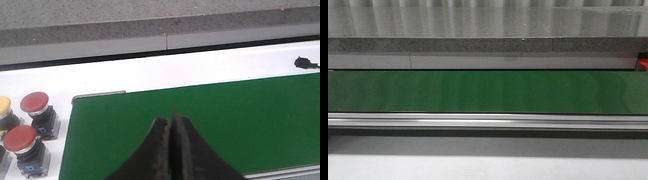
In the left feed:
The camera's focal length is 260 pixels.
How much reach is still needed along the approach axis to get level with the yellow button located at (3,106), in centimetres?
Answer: about 24.2 cm
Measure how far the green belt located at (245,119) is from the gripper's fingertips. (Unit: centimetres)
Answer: about 26.7 cm
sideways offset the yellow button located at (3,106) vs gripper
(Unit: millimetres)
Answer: left by 233 mm
